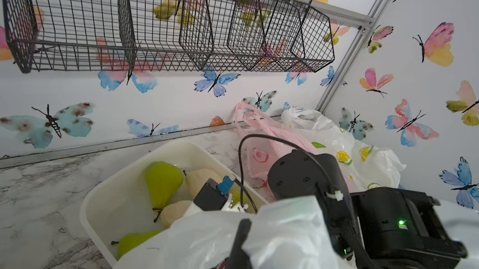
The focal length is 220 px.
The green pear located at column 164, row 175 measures 2.7 in across.
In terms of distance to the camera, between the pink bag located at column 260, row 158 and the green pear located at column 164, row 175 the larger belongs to the pink bag.
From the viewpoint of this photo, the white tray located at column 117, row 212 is 16.4 in away.
